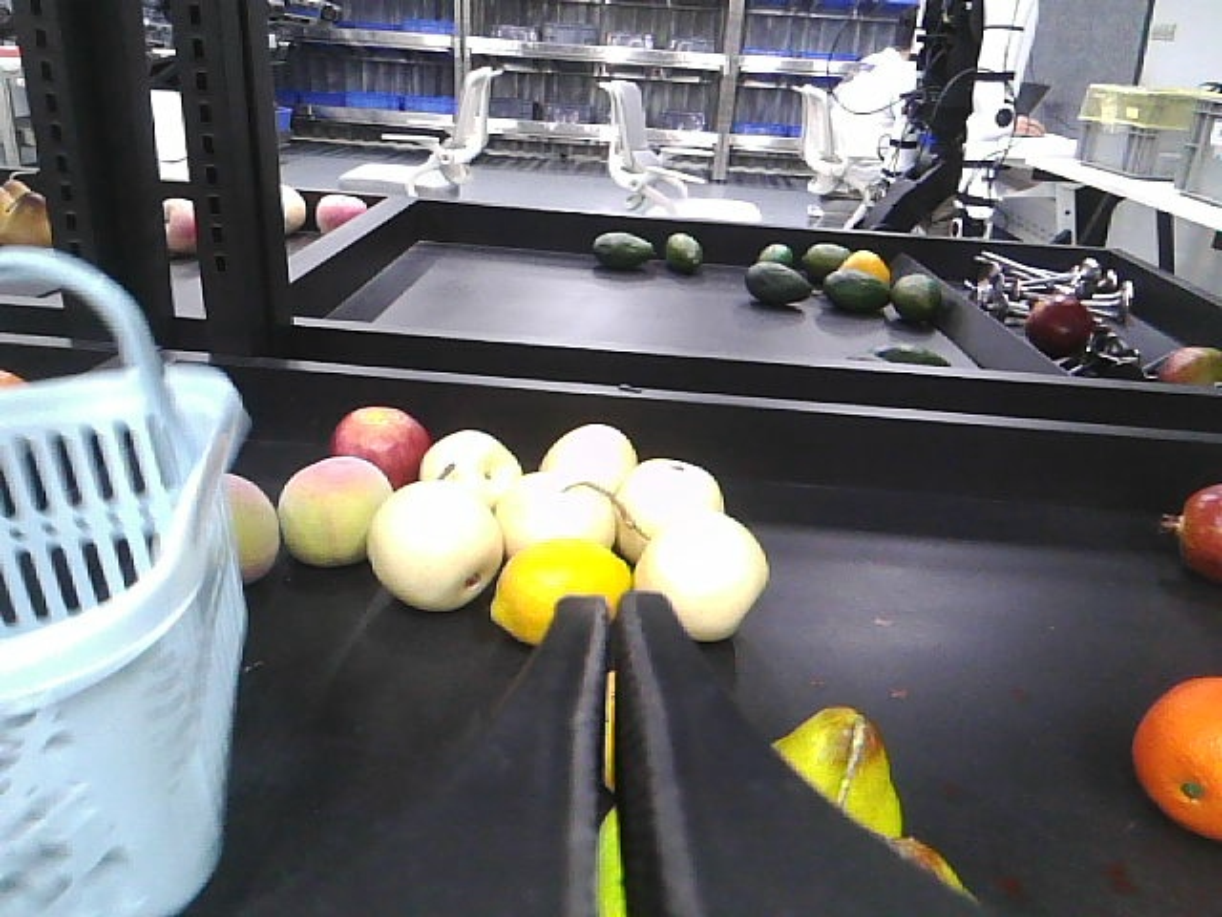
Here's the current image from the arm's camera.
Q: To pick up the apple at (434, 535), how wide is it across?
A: My estimate is 3.2 in.
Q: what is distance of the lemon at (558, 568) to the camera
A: Around 22.6 in.
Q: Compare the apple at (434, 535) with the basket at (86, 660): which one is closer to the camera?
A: The basket is closest.
